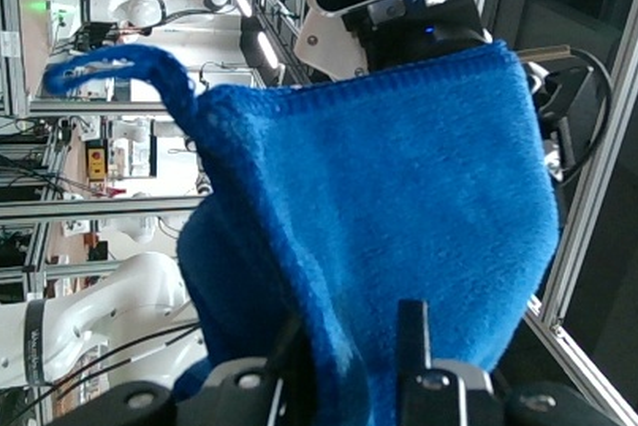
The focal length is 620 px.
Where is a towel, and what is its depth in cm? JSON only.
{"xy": [369, 192], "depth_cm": 15.5}
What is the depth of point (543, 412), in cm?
10.7
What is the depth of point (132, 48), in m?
0.14
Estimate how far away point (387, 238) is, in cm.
15.4
